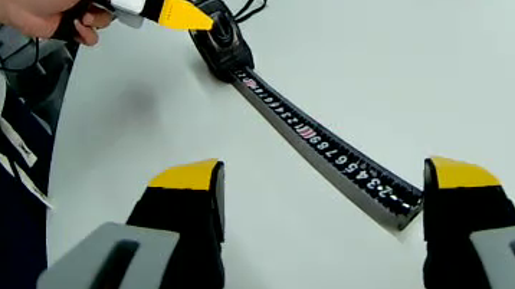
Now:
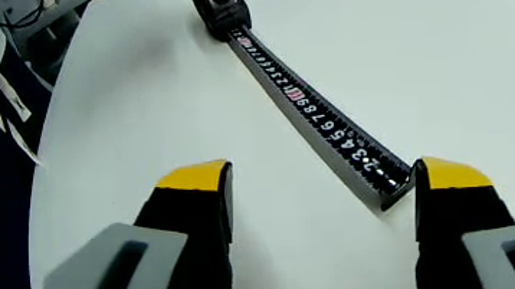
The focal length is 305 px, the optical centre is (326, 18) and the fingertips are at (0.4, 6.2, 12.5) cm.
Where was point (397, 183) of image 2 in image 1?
[410, 205]
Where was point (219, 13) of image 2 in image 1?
[223, 56]
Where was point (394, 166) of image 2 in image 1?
[407, 191]
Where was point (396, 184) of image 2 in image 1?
[410, 207]
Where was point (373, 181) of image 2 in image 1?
[389, 206]
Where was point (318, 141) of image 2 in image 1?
[334, 174]
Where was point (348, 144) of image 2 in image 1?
[362, 175]
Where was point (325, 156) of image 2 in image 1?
[342, 187]
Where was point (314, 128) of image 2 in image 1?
[329, 163]
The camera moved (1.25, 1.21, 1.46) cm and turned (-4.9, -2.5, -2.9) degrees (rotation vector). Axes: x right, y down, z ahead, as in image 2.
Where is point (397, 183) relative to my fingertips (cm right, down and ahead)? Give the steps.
Same point in image 1: (410, 205)
Lens distortion: too large to triangulate
Depth ~ 13.1 cm
Right of the camera ~ 3.5 cm
Down from the camera ~ 8.1 cm
Offset = (right, down, depth) - fingertips = (3.5, 8.1, 13.1) - (0.4, 6.2, 12.5) = (3.1, 1.9, 0.6) cm
Would closing now pinch that exact spot? no
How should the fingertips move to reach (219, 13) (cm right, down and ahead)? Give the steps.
Same point in image 1: (223, 56)
Lens distortion: small
Corrected for the turn = (223, 56) rotated by (4.9, 2.5, 2.9) degrees = (237, 25)
Disparity in x = 237 - 219 = 18 px
Pixels from centre = 237 - 326 = -89 px
Depth = (focal length * move right - pixels from centre * move ahead) / disparity = (305 * 1.25 - (-89) * 1.46) / 18 = (381.25 - (-129.94)) / 18 = 511.19 / 18 = 28.4 cm
Right of the camera ~ -10.5 cm
Down from the camera ~ -0.5 cm
Offset = (right, down, depth) - fingertips = (-10.5, -0.5, 28.4) - (0.4, 6.2, 12.5) = (-10.9, -6.7, 15.9) cm
Would closing now pinch that exact spot? no
